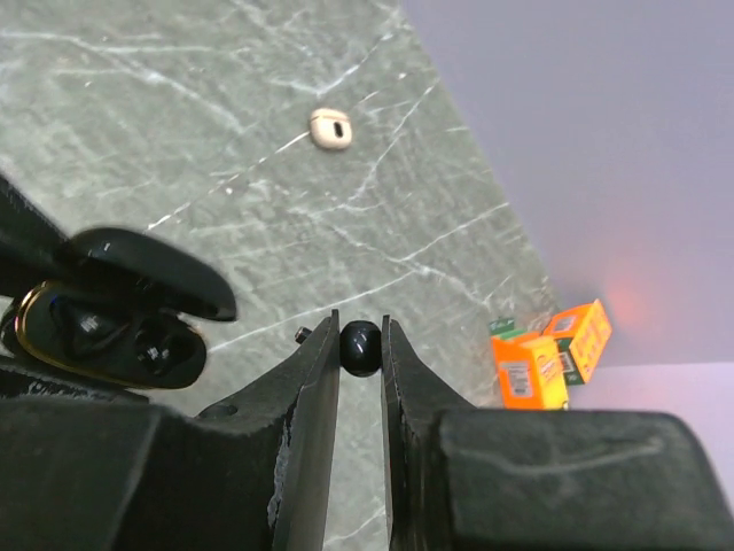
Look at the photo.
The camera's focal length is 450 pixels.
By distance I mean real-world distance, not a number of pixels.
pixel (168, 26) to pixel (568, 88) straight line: 51.9 centimeters.
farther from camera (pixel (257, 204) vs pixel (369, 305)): Pixel (369, 305).
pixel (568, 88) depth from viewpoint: 63.9 centimeters.
